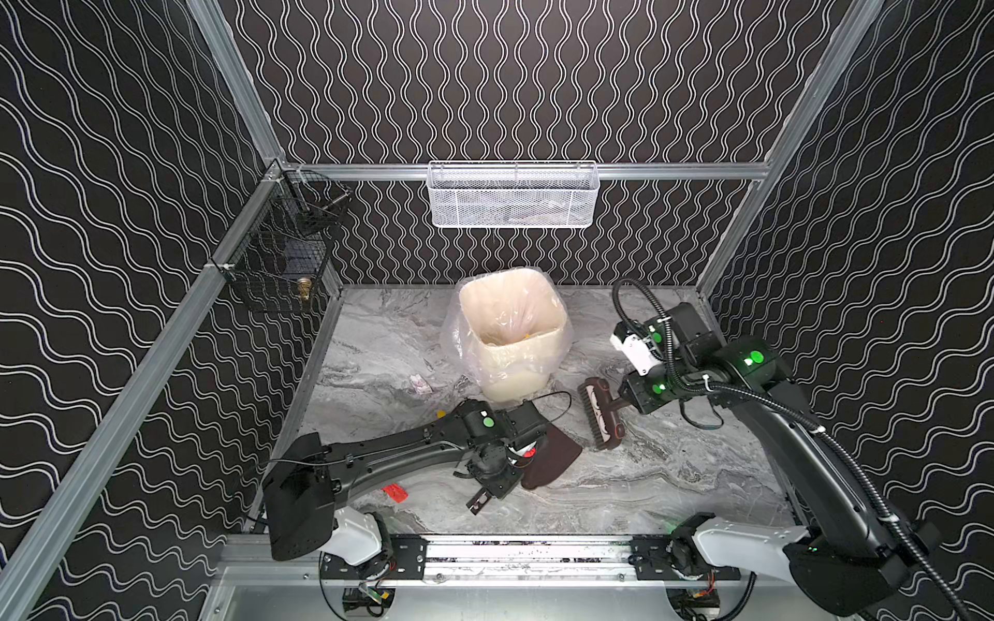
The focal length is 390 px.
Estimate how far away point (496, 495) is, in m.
0.658
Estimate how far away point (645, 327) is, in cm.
55.2
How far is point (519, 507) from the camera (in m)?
0.825
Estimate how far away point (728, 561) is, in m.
0.598
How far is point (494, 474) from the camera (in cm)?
64.7
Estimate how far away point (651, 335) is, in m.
0.546
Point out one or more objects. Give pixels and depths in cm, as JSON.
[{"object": "cream trash bin", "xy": [515, 319], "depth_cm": 95.0}, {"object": "clear plastic bin liner", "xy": [510, 329], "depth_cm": 96.1}, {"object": "pink white scrap near bin", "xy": [421, 385], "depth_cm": 99.7}, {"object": "small brass bell", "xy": [305, 284], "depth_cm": 82.9}]
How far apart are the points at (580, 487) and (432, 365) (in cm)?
48.3
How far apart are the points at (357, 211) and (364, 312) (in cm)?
29.2
